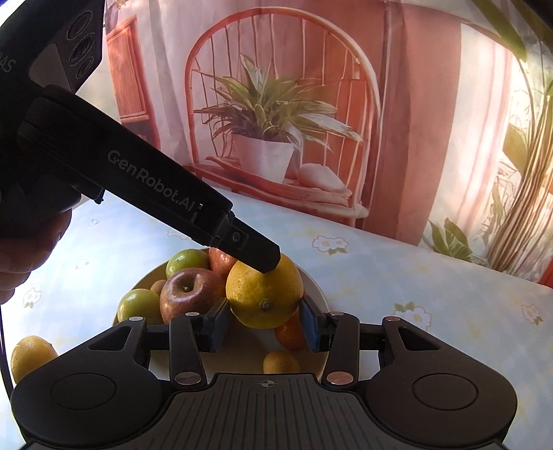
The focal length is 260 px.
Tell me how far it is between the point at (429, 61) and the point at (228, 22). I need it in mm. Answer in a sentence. The distance from the point at (429, 61) to the point at (228, 22) is 337 millimeters.
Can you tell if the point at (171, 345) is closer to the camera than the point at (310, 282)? yep
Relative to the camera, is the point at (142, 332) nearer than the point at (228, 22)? yep
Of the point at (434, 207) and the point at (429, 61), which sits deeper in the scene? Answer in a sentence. Looking at the point at (434, 207) and the point at (429, 61), the one further back is the point at (434, 207).
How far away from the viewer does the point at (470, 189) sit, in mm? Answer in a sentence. From where the picture was taken, the point at (470, 189) is about 310 millimeters away.
